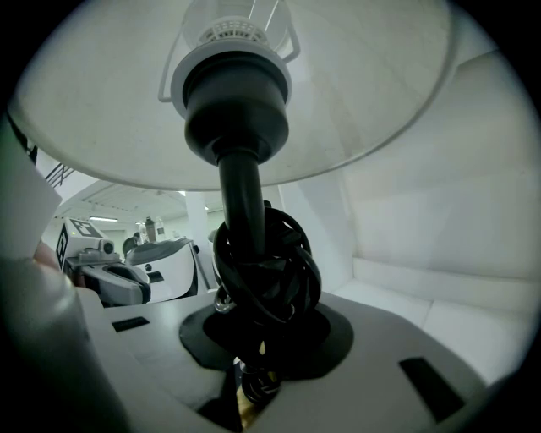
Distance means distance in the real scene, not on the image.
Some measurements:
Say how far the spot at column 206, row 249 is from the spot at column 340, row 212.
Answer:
1.448 m
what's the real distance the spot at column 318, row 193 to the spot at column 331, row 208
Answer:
0.069 m
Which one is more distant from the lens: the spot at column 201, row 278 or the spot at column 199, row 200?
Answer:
the spot at column 199, row 200
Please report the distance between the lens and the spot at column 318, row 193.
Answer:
0.372 m
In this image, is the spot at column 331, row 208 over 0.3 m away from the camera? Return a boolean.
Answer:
true
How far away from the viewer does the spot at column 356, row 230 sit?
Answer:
0.395 m
